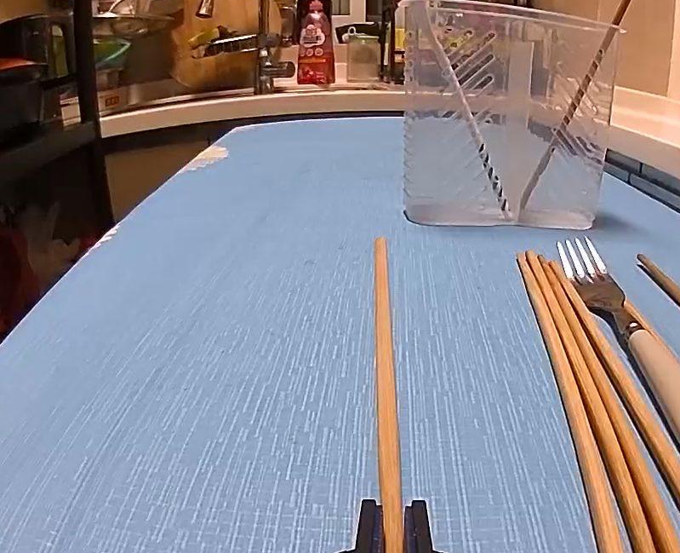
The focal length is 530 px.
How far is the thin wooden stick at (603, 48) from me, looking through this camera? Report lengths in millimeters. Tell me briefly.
The camera sees the thin wooden stick at (603, 48) at a depth of 301 mm.
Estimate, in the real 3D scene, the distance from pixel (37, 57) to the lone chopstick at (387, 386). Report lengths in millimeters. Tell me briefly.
From pixel (37, 57) to the lone chopstick at (387, 386) it is 1047 mm.
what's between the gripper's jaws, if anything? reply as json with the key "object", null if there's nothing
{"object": "wooden chopstick"}
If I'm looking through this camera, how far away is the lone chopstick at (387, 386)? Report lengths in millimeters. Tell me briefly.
Looking through the camera, the lone chopstick at (387, 386) is about 178 mm away.
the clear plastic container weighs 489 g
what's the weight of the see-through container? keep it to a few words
489 g
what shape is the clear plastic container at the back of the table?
boxy with an open top
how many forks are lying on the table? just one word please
one
